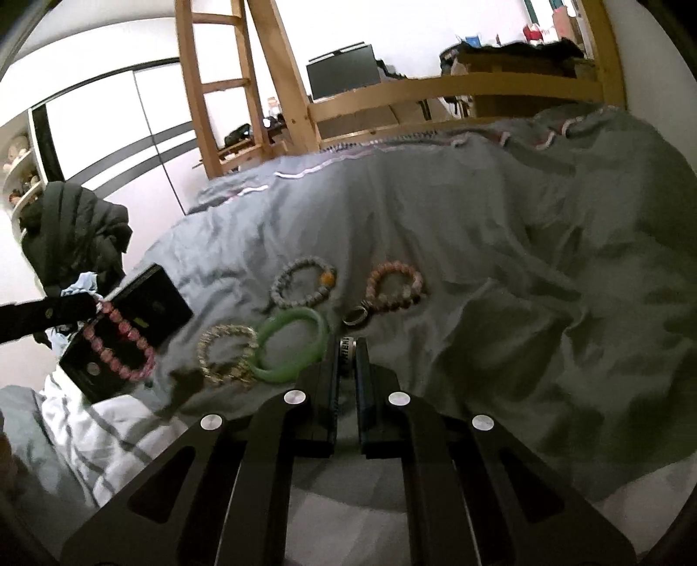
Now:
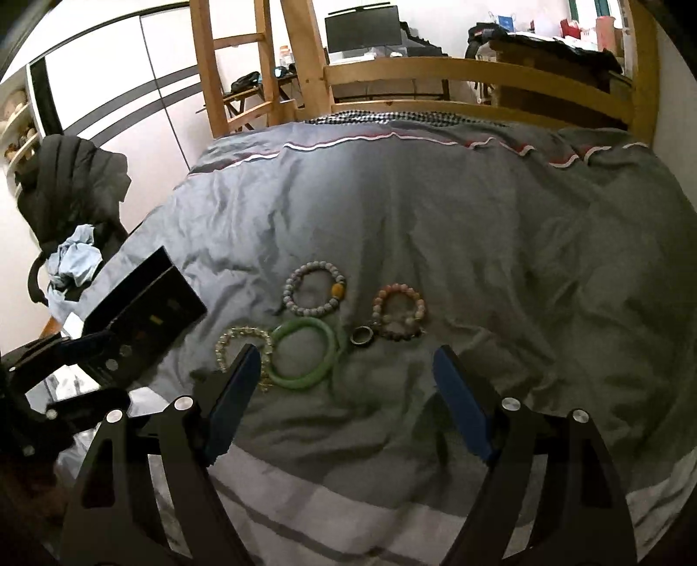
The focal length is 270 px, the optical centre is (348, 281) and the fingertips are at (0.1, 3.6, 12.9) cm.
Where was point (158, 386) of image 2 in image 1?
[138, 392]
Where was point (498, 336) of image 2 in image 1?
[507, 286]
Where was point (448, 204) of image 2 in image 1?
[434, 190]
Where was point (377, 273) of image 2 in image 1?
[367, 259]
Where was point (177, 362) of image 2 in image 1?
[160, 367]
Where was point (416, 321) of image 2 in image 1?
[413, 291]
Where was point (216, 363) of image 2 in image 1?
[197, 361]
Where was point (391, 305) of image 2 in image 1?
[386, 286]
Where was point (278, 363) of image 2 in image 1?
[263, 357]
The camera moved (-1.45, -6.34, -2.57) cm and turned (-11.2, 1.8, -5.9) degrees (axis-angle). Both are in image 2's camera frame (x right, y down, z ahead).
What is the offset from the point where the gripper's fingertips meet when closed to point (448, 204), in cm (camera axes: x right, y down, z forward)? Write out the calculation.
Match in image 1: (434, 190)
Lens distortion: small
Without the rotation = (434, 190) rotated by (11.2, -1.8, 5.9) degrees = (444, 138)
Shift in y = 138 - 204 = -66 px
Pixels from centre = 138 - 281 = -143 px
Depth = (focal length × move down - pixels from centre × move ahead) / shift = (270 × (-6.34) - (-143) × (-2.57)) / (-66) = (-1711.8 - 367.51) / (-66) = -2079.31 / (-66) = 31.5 cm
Right of the camera ≈ 12.7 cm
Down from the camera ≈ -9.8 cm
Offset = (right, down, depth) - fingertips = (12.7, -9.8, 31.5) - (0.1, 3.6, 12.9) = (12.6, -13.4, 18.6) cm
If I closed now, would that point be between the fingertips? no
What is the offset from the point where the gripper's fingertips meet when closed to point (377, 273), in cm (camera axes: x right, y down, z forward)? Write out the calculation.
Match in image 1: (367, 259)
Lens distortion: small
Without the rotation = (367, 259) rotated by (11.2, -1.8, 5.9) degrees = (364, 206)
Shift in y = 206 - 273 = -67 px
Pixels from centre = 206 - 281 = -75 px
Depth = (focal length × move down - pixels from centre × move ahead) / shift = (270 × (-6.34) - (-75) × (-2.57)) / (-67) = (-1711.8 - 192.75) / (-67) = -1904.55 / (-67) = 28.4 cm
Right of the camera = (x - centre x) × depth / focal length = (377 - 348) × 28.4 / 270 = 3.1 cm
Down from the camera = (y - centre y) × depth / focal length = (273 - 281) × 28.4 / 270 = -0.8 cm
Offset = (right, down, depth) - fingertips = (3.1, -0.8, 28.4) - (0.1, 3.6, 12.9) = (3.0, -4.4, 15.5) cm
If I closed now, would that point be between the fingertips? no
